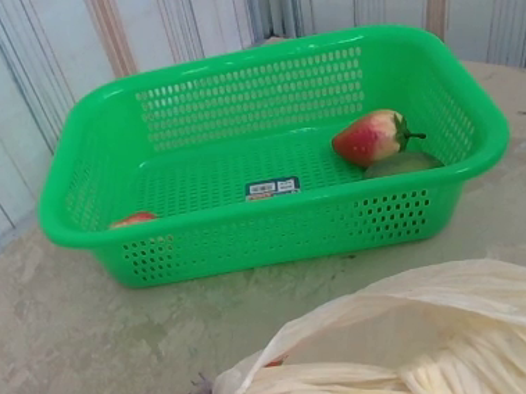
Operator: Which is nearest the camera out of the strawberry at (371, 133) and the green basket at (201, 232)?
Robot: the green basket
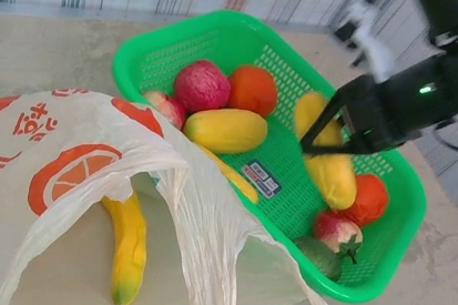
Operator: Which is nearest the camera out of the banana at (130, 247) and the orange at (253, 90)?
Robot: the banana
